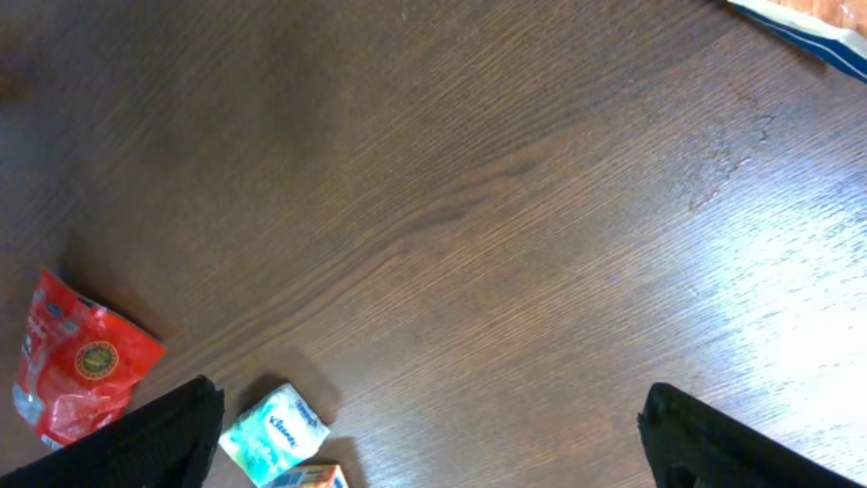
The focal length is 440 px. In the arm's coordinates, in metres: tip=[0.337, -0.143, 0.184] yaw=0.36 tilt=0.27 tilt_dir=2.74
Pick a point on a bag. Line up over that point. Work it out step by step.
Bag: at (88, 354)
Where the gripper would land: (491, 226)
Gap right in the picture ≈ -0.306 m
Gap up in the picture ≈ -0.112 m
Picture right, in the arm's axes = (cos(yaw), sin(yaw)) = (cos(0.36), sin(0.36)) = (0.936, 0.352)
Picture up, in the arm's axes = (-sin(yaw), cos(yaw)) = (-0.352, 0.936)
Move = gap right × picture right + gap up × picture up = -0.306 × (0.936, 0.352) + (-0.112) × (-0.352, 0.936) = (-0.247, -0.213) m
New position = tip + move = (0.337, -0.143) + (-0.247, -0.213) = (0.090, -0.356) m
Length of the move = √((-0.247)² + (-0.213)²) = 0.326 m
Lined up before moving (within 0.02 m)? 0.326 ≥ 0.02, so no
